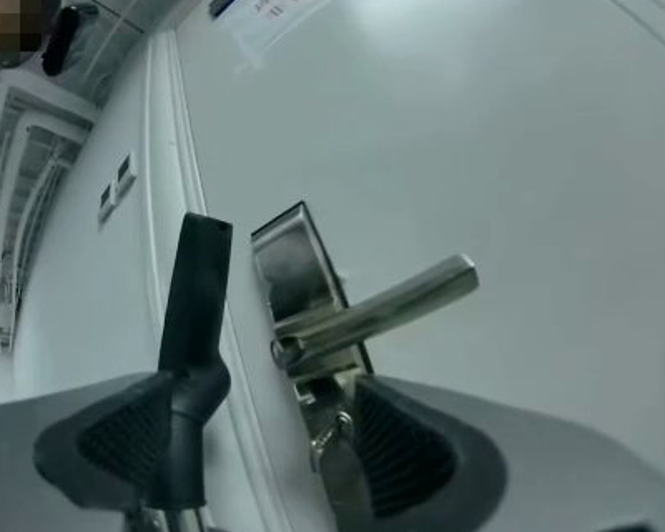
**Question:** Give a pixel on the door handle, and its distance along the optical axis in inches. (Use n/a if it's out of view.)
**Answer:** (379, 306), 5.5 inches

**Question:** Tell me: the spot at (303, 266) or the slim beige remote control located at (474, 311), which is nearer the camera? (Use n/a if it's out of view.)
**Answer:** n/a

